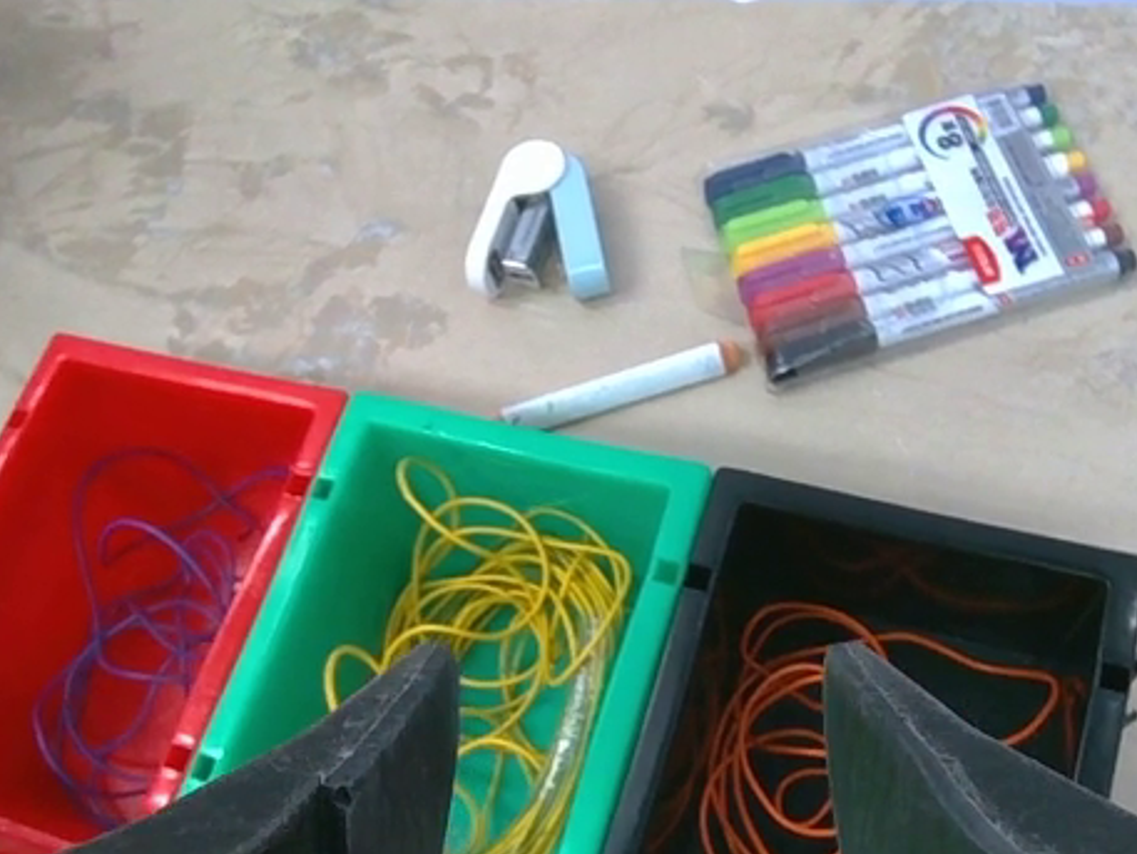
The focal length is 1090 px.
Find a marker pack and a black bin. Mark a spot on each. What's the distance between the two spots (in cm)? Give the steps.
Marker pack: at (919, 225), depth ≈ 41.2 cm
Black bin: at (1006, 598), depth ≈ 31.4 cm
Difference in the image plane ≈ 13.8 cm
Depth difference = 41.2 − 31.4 = 9.8 cm
Distance = √(difference in the image plane² + depth difference²) = √(13.8² + 9.8²) = 16.9 cm
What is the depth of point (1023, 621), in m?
0.325
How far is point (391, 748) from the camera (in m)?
0.109
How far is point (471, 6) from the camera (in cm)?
51.0
